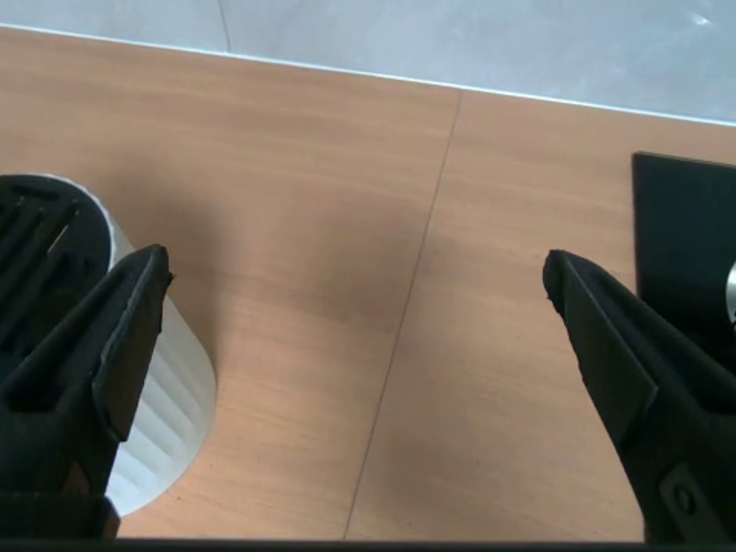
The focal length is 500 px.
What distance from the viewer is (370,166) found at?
0.559 meters

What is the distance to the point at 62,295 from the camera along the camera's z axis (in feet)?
0.743

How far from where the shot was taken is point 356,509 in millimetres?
357

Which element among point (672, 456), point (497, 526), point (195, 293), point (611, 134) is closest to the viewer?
point (672, 456)

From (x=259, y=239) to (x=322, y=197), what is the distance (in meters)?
0.084

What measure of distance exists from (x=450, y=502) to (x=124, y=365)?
0.327m

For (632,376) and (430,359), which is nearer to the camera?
(632,376)

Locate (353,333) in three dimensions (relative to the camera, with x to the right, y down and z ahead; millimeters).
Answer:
(-14, 50, 440)

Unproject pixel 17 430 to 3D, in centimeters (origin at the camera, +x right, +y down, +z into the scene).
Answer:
(-4.8, 2.1, 6.5)

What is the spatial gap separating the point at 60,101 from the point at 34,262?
1.712 feet

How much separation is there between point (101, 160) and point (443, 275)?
1.379ft

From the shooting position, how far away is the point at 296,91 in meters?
0.640

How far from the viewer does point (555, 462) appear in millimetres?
380

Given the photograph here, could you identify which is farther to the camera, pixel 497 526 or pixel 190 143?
pixel 190 143

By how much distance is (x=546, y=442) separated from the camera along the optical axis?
1.275 feet

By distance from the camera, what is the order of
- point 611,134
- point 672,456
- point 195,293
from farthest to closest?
point 611,134
point 195,293
point 672,456

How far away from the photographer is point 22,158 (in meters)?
0.572

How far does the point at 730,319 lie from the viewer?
44.9cm

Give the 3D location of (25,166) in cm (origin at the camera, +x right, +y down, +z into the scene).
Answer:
(-41.0, -13.2, 56.2)

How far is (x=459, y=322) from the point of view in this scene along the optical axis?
1.469 feet

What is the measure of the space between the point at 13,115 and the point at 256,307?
1.548 feet

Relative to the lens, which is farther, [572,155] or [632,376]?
[572,155]

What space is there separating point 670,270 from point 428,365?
245 millimetres
